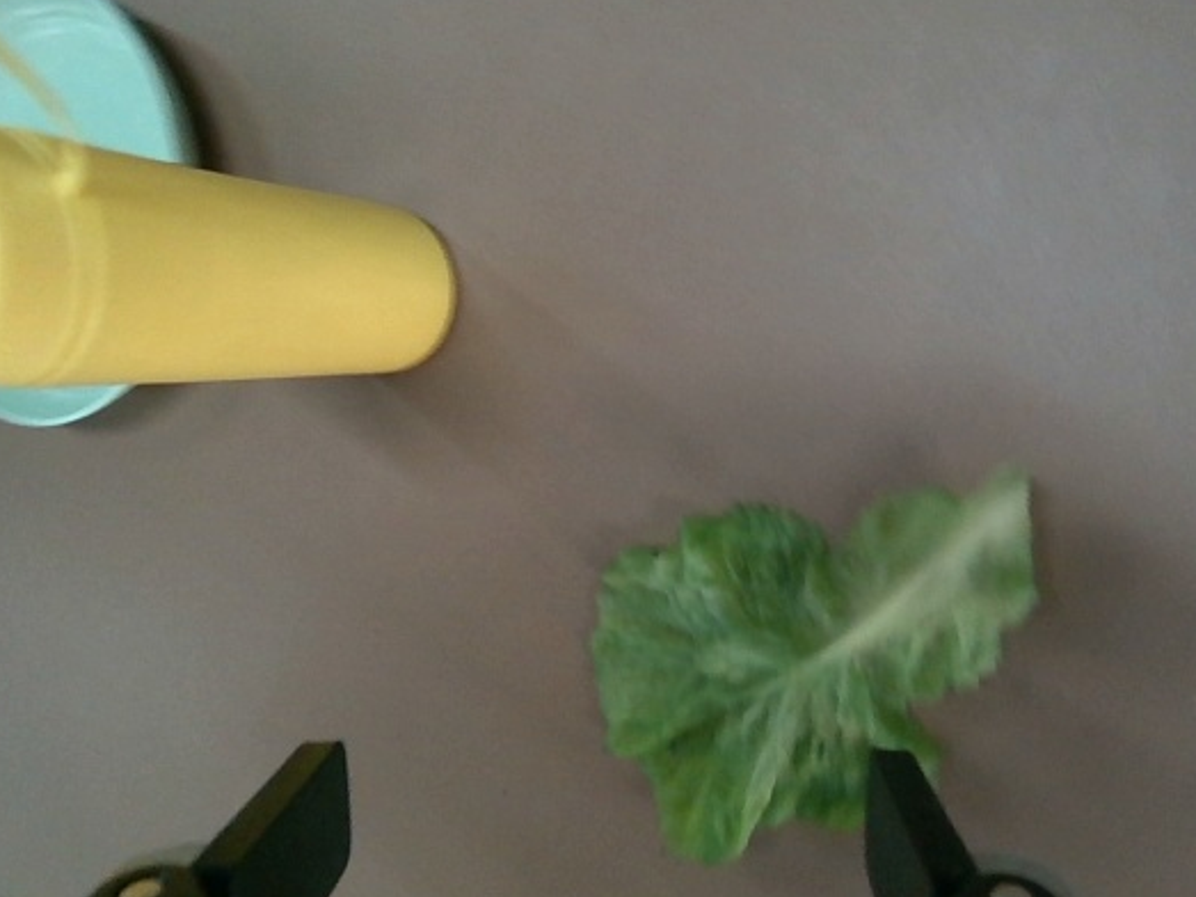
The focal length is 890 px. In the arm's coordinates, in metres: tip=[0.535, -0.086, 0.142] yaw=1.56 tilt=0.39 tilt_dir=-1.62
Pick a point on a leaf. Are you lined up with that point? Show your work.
Leaf: at (767, 655)
Where the gripper would land: (794, 588)
Gap right in the image ≈ -0.006 m
Gap up in the image ≈ -0.020 m
Image right, in the arm's axes = (cos(yaw), sin(yaw)) = (cos(1.56), sin(1.56)) = (0.011, 1.000)
Image up, in the arm's axes = (-sin(yaw), cos(yaw)) = (-1.000, 0.011)
Move = gap right × image right + gap up × image up = -0.006 × (0.011, 1.000) + (-0.020) × (-1.000, 0.011) = (0.020, -0.006) m
Goal = tip + move = (0.535, -0.086) + (0.020, -0.006) = (0.555, -0.092) m
Distance to move = √(0.020² + (-0.006)²) = 0.021 m
Lined up (within 0.02 m)? 0.021 ≥ 0.02, so no
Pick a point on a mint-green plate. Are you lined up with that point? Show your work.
Mint-green plate: at (51, 14)
Where the gripper would land: (794, 588)
Gap right in the image ≈ -0.327 m
Gap up in the image ≈ 0.227 m
Image right, in the arm's axes = (cos(yaw), sin(yaw)) = (cos(1.56), sin(1.56)) = (0.011, 1.000)
Image up, in the arm's axes = (-sin(yaw), cos(yaw)) = (-1.000, 0.011)
Move = gap right × image right + gap up × image up = -0.327 × (0.011, 1.000) + 0.227 × (-1.000, 0.011) = (-0.231, -0.325) m
Goal = tip + move = (0.535, -0.086) + (-0.231, -0.325) = (0.304, -0.411) m
Distance to move = √((-0.231)² + (-0.325)²) = 0.399 m
Lined up (within 0.02 m)? 0.399 ≥ 0.02, so no
